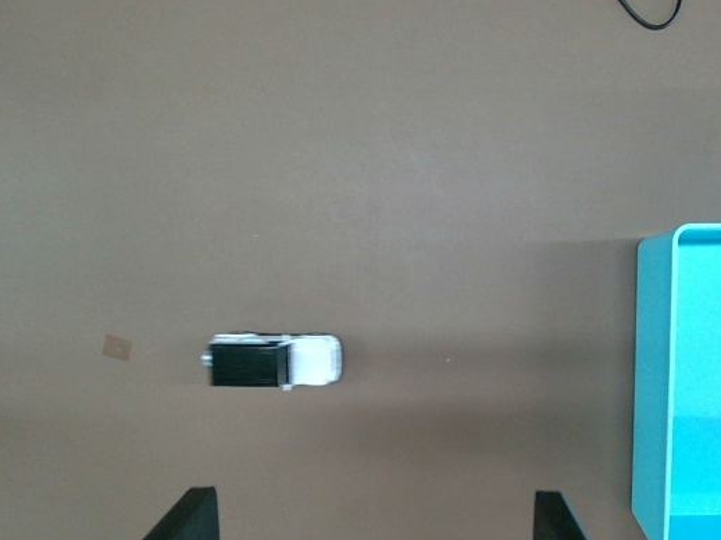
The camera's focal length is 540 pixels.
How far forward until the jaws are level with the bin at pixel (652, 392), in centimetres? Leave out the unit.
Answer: 34.0
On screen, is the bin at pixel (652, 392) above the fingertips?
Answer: yes
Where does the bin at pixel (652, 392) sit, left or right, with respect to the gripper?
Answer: right
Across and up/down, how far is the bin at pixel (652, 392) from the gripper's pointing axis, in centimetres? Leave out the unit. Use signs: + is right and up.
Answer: 23.8, -6.0
